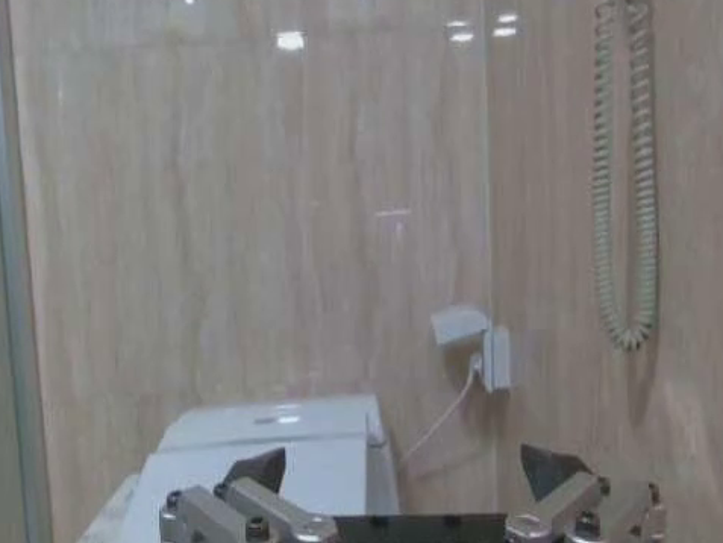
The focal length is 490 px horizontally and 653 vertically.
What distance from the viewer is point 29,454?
3.774 ft

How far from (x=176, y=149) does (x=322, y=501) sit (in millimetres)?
714

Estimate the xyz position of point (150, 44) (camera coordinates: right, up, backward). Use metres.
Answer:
(-0.475, 0.382, -1.149)

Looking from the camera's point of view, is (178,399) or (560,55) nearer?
(560,55)

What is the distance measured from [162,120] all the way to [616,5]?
0.968 metres

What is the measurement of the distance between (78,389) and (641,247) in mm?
1190

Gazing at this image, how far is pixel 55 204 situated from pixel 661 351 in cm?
123.3

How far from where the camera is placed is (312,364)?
3.764ft

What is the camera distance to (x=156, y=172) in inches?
45.27

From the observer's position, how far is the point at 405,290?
1142 mm

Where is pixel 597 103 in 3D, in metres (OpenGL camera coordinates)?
(0.237, 0.126, -0.486)

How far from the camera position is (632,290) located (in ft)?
1.524

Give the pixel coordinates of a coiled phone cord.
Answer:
[641,169]

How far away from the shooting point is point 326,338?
45.15 inches

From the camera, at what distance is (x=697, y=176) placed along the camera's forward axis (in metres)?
0.398

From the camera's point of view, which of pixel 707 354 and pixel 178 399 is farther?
pixel 178 399

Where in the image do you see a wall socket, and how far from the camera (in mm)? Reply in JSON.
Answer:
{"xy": [482, 348], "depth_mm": 1026}

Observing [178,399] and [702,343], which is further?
[178,399]

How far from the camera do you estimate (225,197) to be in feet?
3.761
